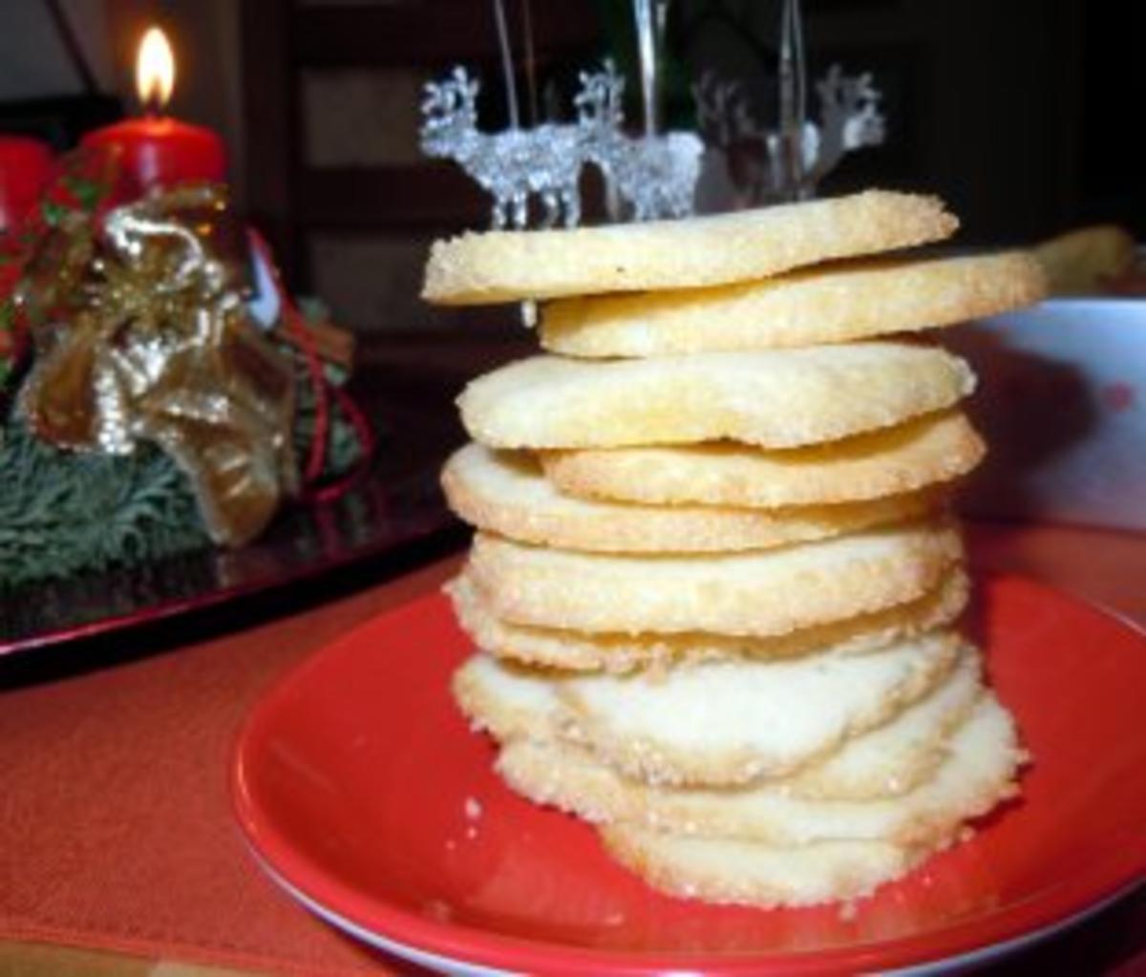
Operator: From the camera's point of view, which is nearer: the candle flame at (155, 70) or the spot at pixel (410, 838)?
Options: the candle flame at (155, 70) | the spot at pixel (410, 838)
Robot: the spot at pixel (410, 838)
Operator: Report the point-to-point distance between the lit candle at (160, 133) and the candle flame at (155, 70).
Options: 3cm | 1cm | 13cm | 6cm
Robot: 3cm
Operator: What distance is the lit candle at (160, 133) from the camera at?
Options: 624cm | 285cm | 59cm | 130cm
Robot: 59cm
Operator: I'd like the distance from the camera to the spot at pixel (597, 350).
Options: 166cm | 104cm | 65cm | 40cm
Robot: 40cm
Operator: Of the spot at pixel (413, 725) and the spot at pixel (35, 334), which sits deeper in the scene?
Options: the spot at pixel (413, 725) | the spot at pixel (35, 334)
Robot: the spot at pixel (35, 334)
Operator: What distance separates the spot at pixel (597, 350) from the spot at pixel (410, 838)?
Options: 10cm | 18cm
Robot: 10cm
